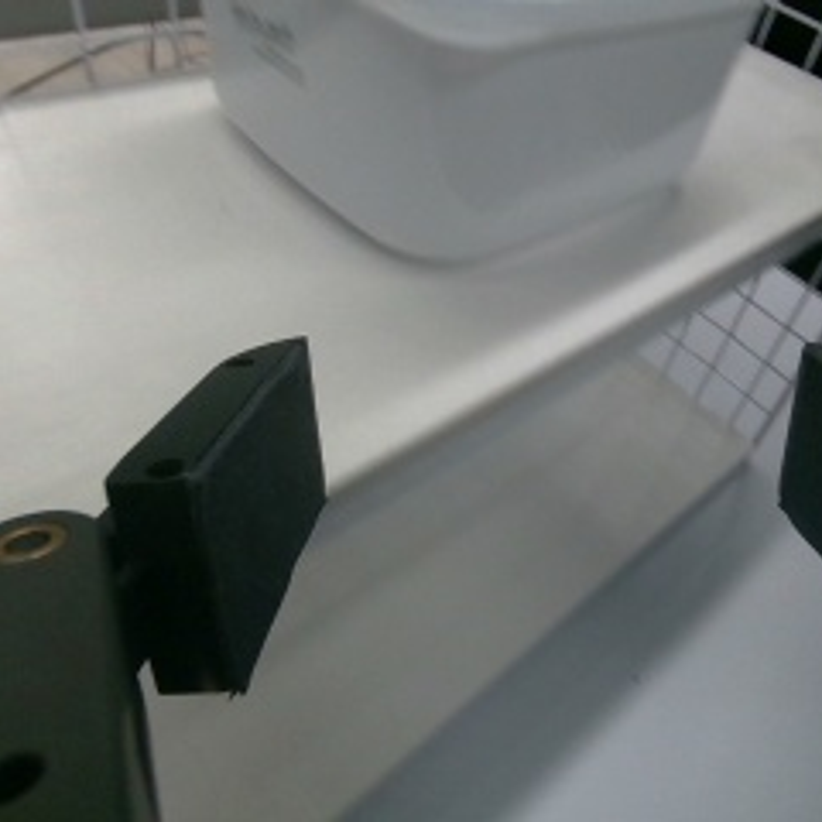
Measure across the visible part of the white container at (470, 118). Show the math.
Actual span ≈ 12.5 cm
Opposite edges: (244, 130), (703, 130)
Apparent span = 703 − 244 = 459 px
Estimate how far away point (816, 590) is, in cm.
38.1
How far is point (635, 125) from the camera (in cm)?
18.4
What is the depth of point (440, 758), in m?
0.29
